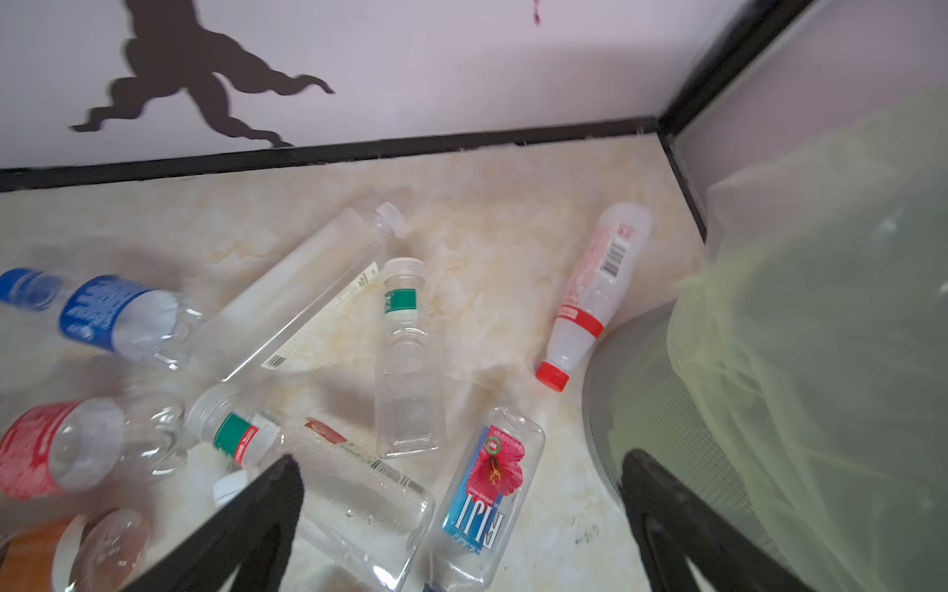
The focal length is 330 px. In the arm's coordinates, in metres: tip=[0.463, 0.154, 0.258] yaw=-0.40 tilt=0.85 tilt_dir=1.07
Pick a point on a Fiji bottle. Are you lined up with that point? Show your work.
Fiji bottle: pixel (487, 497)
Where the gripper would land if lowered straight down: (430, 438)
Error right in the image ~ 0.046 m
Error up in the image ~ -0.040 m
Image right, in the arm's axes = (cos(yaw), sin(yaw)) = (cos(-0.40), sin(-0.40)) = (0.921, -0.389)
Image up, in the arm's axes = (-sin(yaw), cos(yaw)) = (0.389, 0.921)
Move = error right * image right + error up * image up = 0.046 * (0.921, -0.389) + (-0.040) * (0.389, 0.921) = (0.027, -0.055) m
Target = tip + move = (0.463, 0.154) + (0.027, -0.055) = (0.490, 0.099) m
Distance to move = sqrt(0.027**2 + (-0.055)**2) = 0.061 m
Lined up (within 0.02 m)? 0.061 >= 0.02, so no
